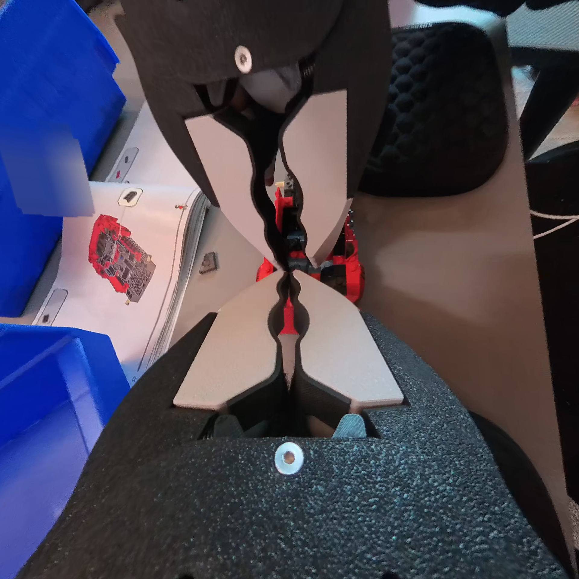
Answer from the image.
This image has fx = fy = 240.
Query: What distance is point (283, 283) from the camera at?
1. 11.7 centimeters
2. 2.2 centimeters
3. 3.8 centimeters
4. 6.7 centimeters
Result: 1
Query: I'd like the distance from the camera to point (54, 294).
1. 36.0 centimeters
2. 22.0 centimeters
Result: 2
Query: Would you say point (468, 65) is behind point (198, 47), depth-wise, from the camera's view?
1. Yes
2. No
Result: 1
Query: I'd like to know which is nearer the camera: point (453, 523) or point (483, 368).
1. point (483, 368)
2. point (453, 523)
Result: 2
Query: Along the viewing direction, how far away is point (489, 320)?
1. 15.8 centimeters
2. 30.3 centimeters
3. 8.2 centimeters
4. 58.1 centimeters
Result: 1
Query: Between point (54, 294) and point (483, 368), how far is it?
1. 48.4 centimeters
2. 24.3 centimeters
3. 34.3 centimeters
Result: 3
